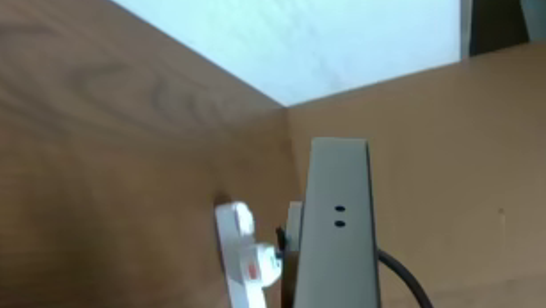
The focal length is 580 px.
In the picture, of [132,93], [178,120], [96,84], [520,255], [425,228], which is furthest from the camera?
[425,228]

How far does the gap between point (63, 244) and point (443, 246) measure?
756mm

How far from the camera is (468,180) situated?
40.64 inches

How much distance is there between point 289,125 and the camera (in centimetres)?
118.4

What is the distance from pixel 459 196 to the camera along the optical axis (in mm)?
1035

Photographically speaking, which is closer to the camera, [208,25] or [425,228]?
[208,25]

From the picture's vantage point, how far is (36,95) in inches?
18.33

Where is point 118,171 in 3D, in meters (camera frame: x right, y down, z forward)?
(-0.142, 0.016, 0.550)

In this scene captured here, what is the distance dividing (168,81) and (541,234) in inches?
27.24

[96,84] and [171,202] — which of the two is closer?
[96,84]

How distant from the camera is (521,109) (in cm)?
100.8

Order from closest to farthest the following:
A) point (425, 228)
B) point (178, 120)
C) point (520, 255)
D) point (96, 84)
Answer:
point (96, 84)
point (178, 120)
point (520, 255)
point (425, 228)

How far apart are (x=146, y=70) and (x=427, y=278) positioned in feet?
2.152

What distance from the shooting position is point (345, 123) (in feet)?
3.729

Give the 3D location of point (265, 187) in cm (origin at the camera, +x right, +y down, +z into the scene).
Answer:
(-0.9, 5.6, 96.6)

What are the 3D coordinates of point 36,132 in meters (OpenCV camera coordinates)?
(-0.178, -0.016, 0.455)

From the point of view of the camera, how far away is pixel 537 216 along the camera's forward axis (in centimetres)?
97.9

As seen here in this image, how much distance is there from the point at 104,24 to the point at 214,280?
0.314 m

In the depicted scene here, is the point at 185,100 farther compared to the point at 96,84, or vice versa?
the point at 185,100

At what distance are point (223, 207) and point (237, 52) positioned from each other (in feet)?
0.753

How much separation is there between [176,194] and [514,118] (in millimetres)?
659

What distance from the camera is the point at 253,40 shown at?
0.791 meters

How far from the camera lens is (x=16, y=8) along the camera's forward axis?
0.467 m
